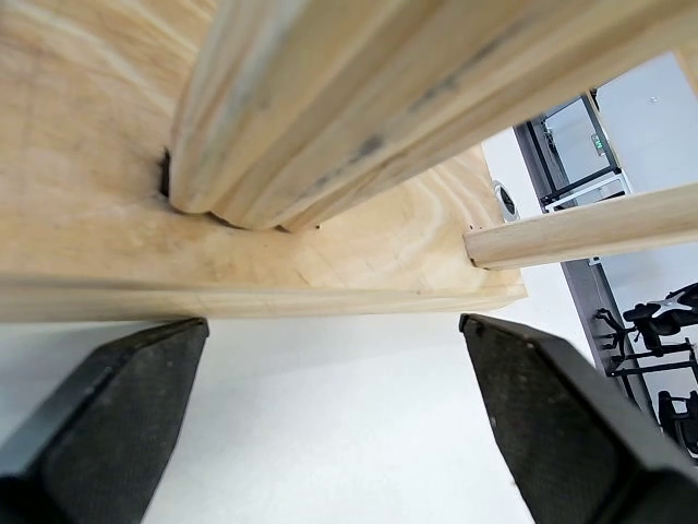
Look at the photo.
Query: For this image, determine the depth of point (148,468). Roughly is fine.
Result: Around 7 cm.
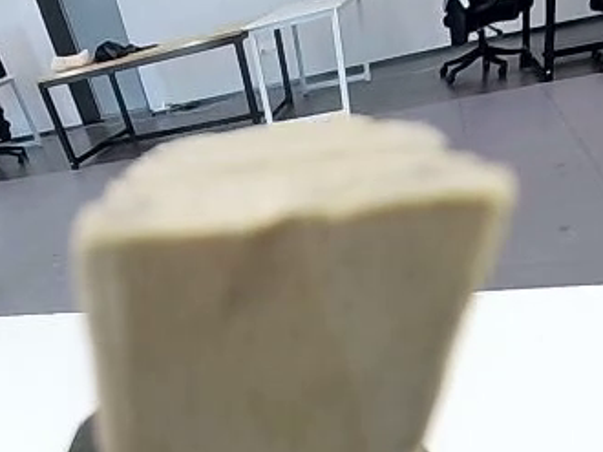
Query: For this image, determine the depth of point (318,322). Roughly is fine.
Result: Around 5 cm.
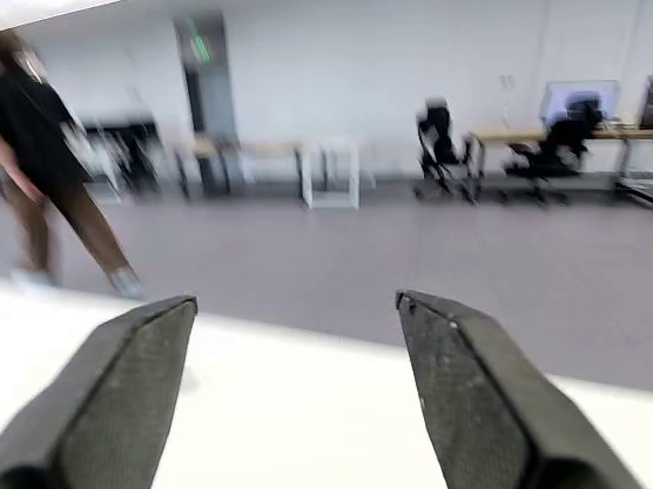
Query: For this image, determine the depth of point (110,466). Roughly is fine.
Result: Around 6 cm.
